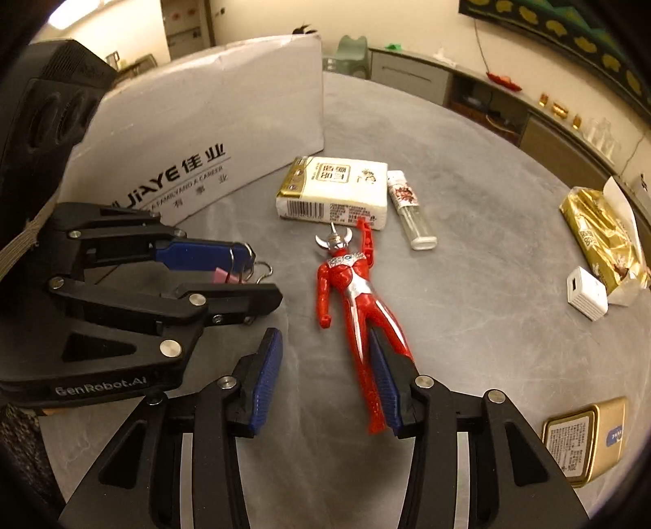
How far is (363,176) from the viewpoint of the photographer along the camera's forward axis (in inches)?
6.54

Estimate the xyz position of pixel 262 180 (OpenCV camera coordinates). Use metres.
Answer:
(-0.053, -0.079, 0.210)

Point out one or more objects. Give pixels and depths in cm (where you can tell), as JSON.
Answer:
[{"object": "white tissue pack", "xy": [334, 191], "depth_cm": 15.7}, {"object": "clear lighter", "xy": [411, 212]}]

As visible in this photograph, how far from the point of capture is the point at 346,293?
13.1cm

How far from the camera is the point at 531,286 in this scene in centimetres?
13.9

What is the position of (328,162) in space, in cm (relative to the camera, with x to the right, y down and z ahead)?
(0.5, -8.0, 17.8)

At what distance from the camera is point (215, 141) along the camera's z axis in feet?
0.52

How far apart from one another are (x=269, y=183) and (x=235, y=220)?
0.05 metres

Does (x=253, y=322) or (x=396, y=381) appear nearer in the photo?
(x=396, y=381)

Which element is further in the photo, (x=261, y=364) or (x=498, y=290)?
(x=498, y=290)

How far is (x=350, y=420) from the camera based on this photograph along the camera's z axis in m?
0.10

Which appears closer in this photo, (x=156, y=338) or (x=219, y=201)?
(x=156, y=338)

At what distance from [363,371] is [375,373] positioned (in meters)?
0.01

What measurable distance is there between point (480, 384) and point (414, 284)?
7.3cm

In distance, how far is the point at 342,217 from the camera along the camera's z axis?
16.6 centimetres

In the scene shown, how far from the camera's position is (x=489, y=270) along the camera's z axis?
0.15m

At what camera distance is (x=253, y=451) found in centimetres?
9.5

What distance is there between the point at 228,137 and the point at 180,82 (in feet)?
0.20
